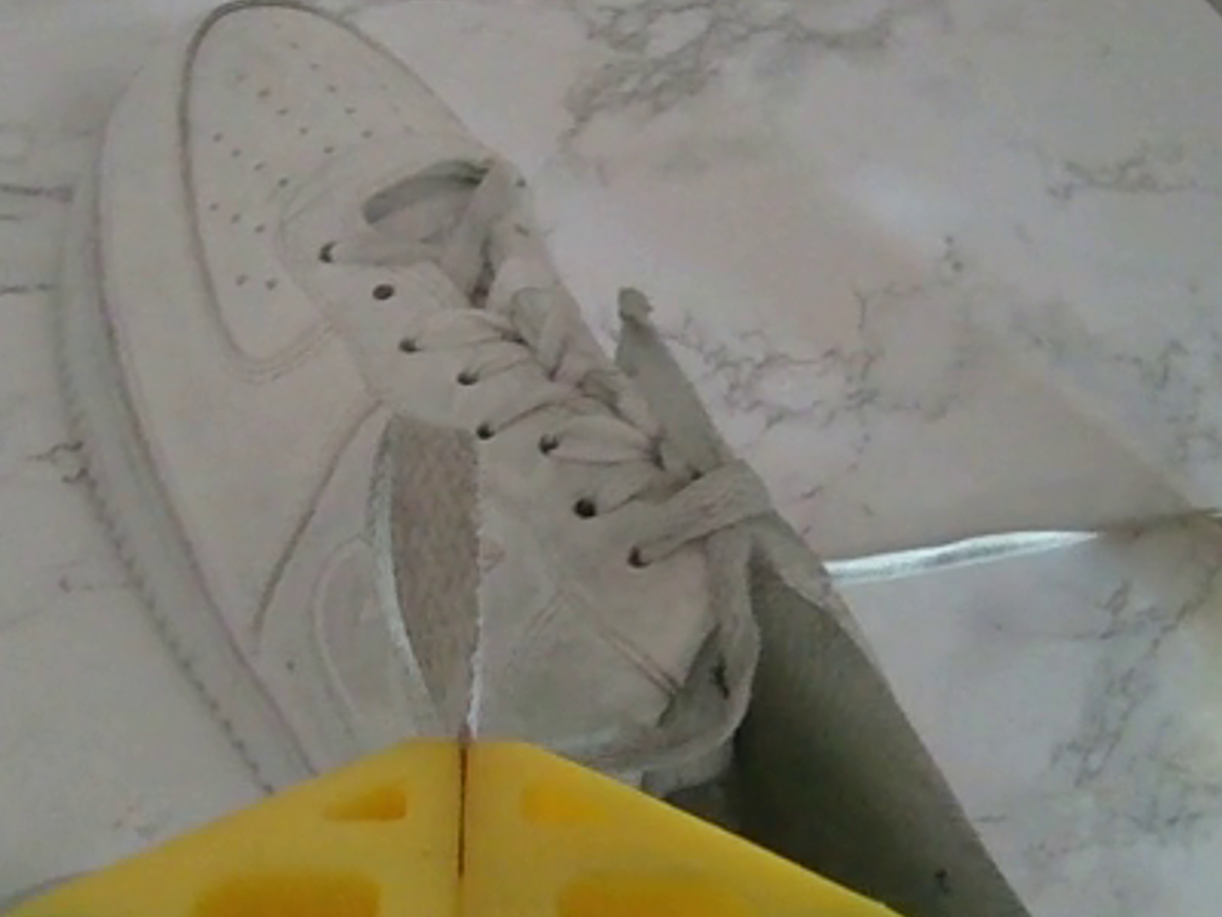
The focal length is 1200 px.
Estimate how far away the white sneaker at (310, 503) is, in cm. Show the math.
Real size ≈ 10.1 cm
Opposite edges: (163, 619), (569, 300)
Size in the image = √((569 − 163)² + (619 − 300)²) = 516 px
Depth = focal length × real size / size in the image = 1200 × 10.1 / 516 = 23.5 cm
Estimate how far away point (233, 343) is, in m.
0.228
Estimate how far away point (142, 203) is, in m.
0.249
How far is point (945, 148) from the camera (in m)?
0.419
